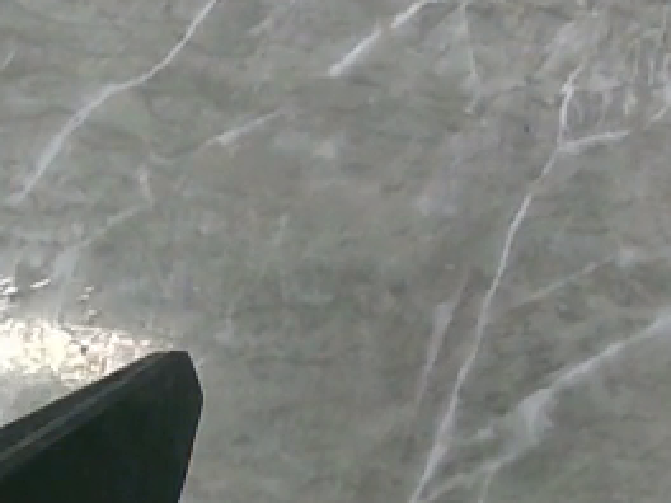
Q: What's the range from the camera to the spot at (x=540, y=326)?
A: The depth is 33.1 cm.
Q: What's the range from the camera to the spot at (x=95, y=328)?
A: The depth is 30.5 cm.
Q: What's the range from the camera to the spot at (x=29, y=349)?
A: The depth is 30.1 cm.
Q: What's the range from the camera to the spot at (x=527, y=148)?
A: The depth is 34.5 cm.
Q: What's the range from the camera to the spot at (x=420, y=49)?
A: The depth is 34.5 cm.
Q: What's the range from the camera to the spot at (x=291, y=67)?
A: The depth is 33.5 cm.
